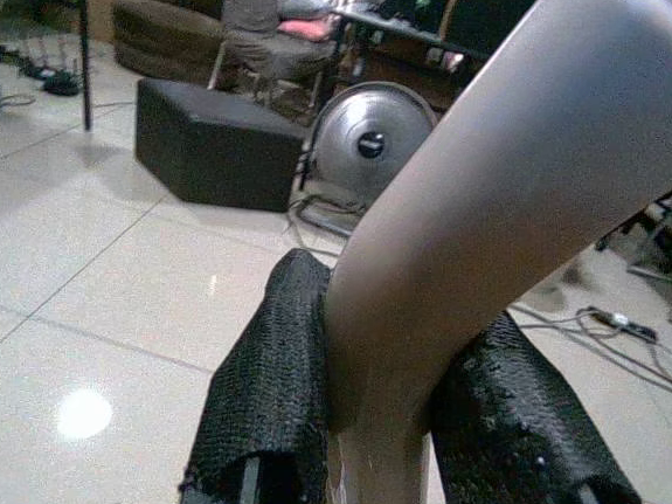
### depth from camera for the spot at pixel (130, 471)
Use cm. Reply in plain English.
The camera is 78.0cm from the spot at pixel (130, 471).

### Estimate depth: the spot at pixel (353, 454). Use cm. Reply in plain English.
I'd estimate 8.2cm.

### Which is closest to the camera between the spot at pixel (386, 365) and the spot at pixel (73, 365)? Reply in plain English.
The spot at pixel (386, 365) is nearer the lens.

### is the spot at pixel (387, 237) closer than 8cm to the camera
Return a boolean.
True

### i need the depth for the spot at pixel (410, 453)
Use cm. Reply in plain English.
About 7.9cm.

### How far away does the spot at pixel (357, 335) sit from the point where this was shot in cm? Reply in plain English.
Estimated at 6.8cm.

